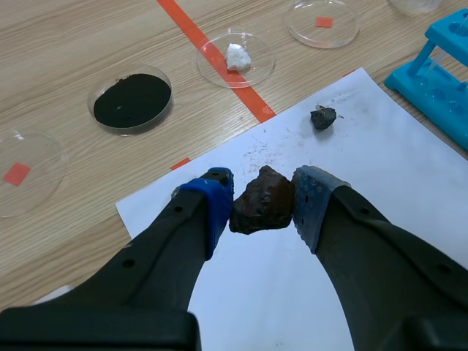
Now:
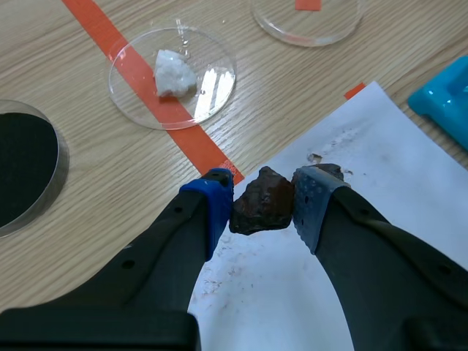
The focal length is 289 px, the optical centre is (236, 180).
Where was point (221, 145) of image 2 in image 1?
[263, 98]
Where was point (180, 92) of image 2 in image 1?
[241, 67]
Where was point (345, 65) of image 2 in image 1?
[345, 59]
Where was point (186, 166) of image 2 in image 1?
[242, 107]
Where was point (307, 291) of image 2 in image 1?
hidden
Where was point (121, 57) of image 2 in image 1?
[205, 48]
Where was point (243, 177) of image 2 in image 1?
[275, 114]
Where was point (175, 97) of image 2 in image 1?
[237, 71]
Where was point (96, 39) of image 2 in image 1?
[190, 38]
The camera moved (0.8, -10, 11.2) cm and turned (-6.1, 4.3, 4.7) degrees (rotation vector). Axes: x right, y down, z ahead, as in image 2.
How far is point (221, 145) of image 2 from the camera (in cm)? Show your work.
Same point in image 1: (263, 98)
Lens distortion: small
Corrected for the turn = (263, 98) rotated by (6.1, -4.3, -4.7) degrees = (234, 63)
Disparity in y = 63 - 145 = -82 px
Pixels from centre = 63 - 180 = -117 px
Depth = (focal length * move down - pixels from centre * move ahead) / disparity = (289 * (-10) - (-117) * 11.2) / (-82) = (-2890 - (-1310.4)) / (-82) = -1579.6 / (-82) = 19.3 cm
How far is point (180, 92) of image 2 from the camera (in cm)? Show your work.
Same point in image 1: (241, 67)
Lens distortion: small
Corrected for the turn = (241, 67) rotated by (6.1, -4.3, -4.7) degrees = (208, 30)
Disparity in y = 30 - 92 = -62 px
Pixels from centre = 30 - 180 = -150 px
Depth = (focal length * move down - pixels from centre * move ahead) / disparity = (289 * (-10) - (-150) * 11.2) / (-62) = (-2890 - (-1680)) / (-62) = -1210 / (-62) = 19.5 cm
